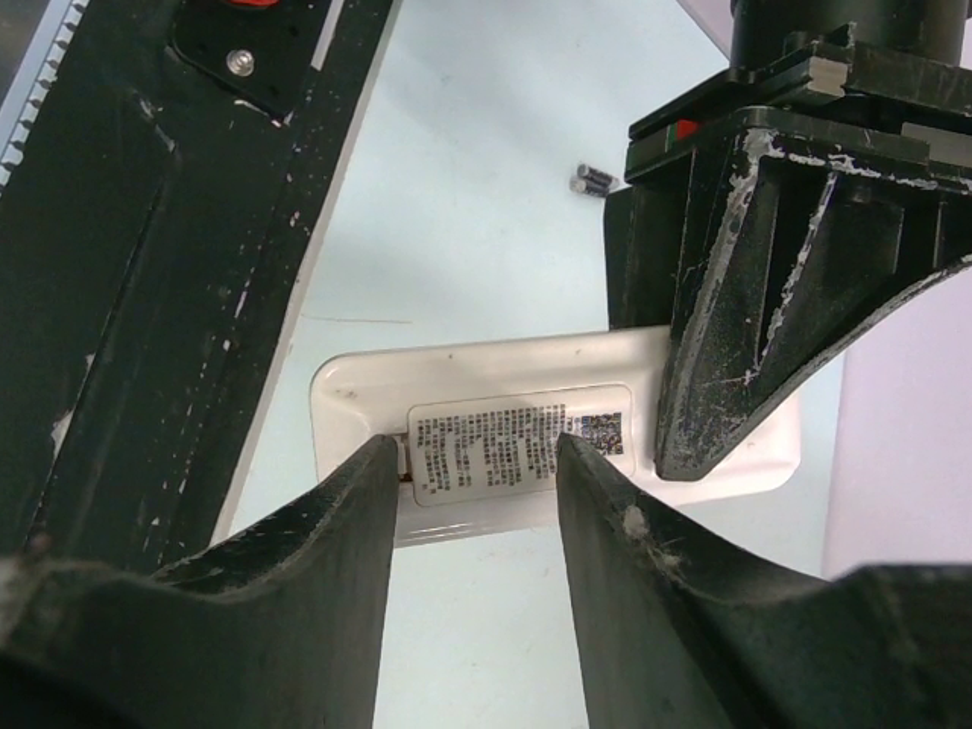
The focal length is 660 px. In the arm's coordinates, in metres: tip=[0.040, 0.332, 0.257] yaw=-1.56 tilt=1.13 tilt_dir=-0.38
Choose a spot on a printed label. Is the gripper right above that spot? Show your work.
Printed label: at (485, 441)
Going straight down, the gripper lands at: (465, 442)
Gap right in the image ≈ 0.005 m
Gap up in the image ≈ 0.001 m
Image right, in the arm's axes = (cos(yaw), sin(yaw)) = (cos(-1.56), sin(-1.56)) = (0.011, -1.000)
Image up, in the arm's axes = (-sin(yaw), cos(yaw)) = (1.000, 0.011)
Move = gap right × image right + gap up × image up = 0.005 × (0.011, -1.000) + 0.001 × (1.000, 0.011) = (0.001, -0.005) m
Goal = tip + move = (0.040, 0.332) + (0.001, -0.005) = (0.041, 0.327) m
Distance to move = √(0.001² + (-0.005)²) = 0.005 m
Lined up (within 0.02 m)? 0.005 < 0.02, so yes
